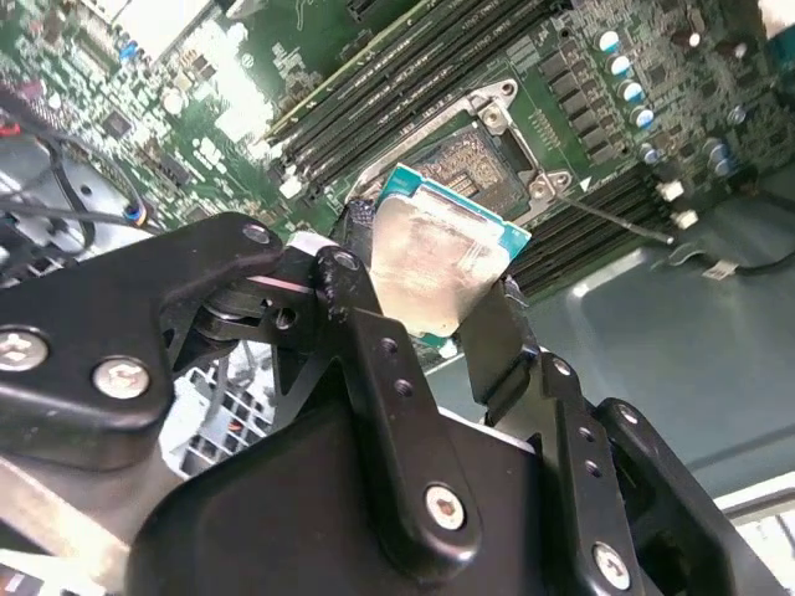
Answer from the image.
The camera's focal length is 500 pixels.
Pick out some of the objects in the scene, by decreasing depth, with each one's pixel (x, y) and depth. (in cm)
- black memory slot: [347, 153]; 24.6 cm
- cylindrical capacitor: [649, 154]; 23.8 cm
- green computer motherboard: [271, 111]; 23.6 cm
- cylindrical capacitor: [173, 102]; 23.4 cm
- cylindrical capacitor: [738, 114]; 23.3 cm
- cylindrical capacitor: [642, 117]; 22.8 cm
- cylindrical capacitor: [630, 91]; 22.1 cm
- black memory slot: [404, 51]; 21.9 cm
- black memory slot: [441, 52]; 21.8 cm
- cylindrical capacitor: [619, 65]; 21.5 cm
- cylindrical capacitor: [688, 39]; 21.3 cm
- cylindrical capacitor: [728, 47]; 21.3 cm
- cylindrical capacitor: [609, 42]; 21.0 cm

